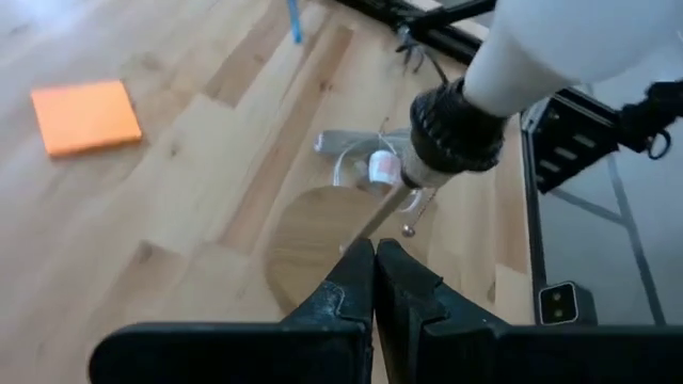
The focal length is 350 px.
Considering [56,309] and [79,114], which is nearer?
[56,309]

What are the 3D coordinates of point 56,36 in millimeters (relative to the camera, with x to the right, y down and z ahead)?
(-311, -171, 370)

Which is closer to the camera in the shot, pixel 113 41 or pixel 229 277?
pixel 229 277

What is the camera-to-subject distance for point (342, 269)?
0.08 meters

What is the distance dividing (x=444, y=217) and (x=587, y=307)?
16.9 cm

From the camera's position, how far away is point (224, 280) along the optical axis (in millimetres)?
298

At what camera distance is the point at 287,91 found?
0.44 m

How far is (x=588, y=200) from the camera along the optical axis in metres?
1.90

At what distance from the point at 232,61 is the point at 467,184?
347mm

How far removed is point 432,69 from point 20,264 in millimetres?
573

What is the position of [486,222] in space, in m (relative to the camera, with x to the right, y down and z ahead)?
(0.180, 0.035, 0.437)

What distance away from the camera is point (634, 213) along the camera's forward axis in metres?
1.97

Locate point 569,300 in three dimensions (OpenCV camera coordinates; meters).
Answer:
(0.236, 0.110, 0.358)

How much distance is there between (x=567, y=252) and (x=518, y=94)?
1824mm

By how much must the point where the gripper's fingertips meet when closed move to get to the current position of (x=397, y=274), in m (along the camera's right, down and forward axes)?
(0.002, -0.001, -0.032)

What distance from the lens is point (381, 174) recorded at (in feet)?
1.33

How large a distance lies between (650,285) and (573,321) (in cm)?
190.7

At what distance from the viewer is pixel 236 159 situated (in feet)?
1.20

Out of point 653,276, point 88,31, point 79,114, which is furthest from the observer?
point 653,276

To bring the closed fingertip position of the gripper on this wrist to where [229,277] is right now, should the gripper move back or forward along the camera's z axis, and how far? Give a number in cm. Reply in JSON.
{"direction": "forward", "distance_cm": 19.0}

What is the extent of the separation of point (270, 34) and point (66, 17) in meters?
0.23

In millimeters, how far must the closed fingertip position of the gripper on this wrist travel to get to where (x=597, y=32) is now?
107

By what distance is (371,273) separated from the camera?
0.08m

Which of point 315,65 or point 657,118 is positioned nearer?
point 315,65

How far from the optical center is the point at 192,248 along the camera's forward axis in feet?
0.99

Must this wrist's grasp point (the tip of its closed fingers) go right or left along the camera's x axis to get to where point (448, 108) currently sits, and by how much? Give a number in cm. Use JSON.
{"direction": "right", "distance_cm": 3.9}

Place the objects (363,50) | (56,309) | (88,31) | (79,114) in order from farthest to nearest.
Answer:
1. (363,50)
2. (88,31)
3. (79,114)
4. (56,309)
